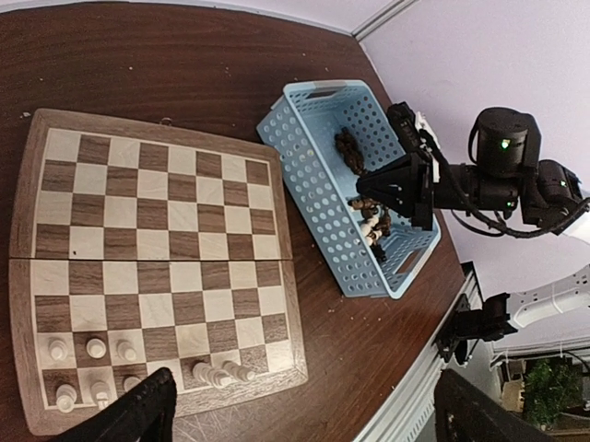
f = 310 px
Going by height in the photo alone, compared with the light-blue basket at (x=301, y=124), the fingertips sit lower.
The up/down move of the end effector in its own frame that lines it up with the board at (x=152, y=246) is 0.032 m down.
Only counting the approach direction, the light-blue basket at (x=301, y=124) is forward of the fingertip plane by 0.296 m.
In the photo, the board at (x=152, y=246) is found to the left of the gripper.
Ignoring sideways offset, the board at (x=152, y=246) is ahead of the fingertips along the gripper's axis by 0.163 m.
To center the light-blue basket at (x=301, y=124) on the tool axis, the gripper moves 0.006 m to the left and 0.056 m up.
